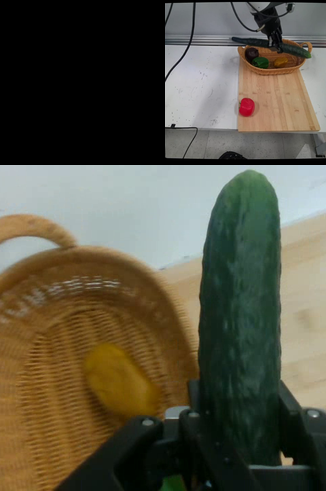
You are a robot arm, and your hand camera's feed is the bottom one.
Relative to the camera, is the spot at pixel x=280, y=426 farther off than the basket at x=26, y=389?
No

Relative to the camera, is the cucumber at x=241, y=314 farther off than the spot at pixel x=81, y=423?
No

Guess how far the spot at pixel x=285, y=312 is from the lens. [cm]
The spot at pixel x=285, y=312 sits about 42.3 centimeters away.

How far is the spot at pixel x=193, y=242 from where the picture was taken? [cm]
Somewhere near 47.2 centimeters.

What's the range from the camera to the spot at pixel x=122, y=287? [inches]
About 17.5 inches.

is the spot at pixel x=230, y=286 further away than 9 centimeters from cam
Yes

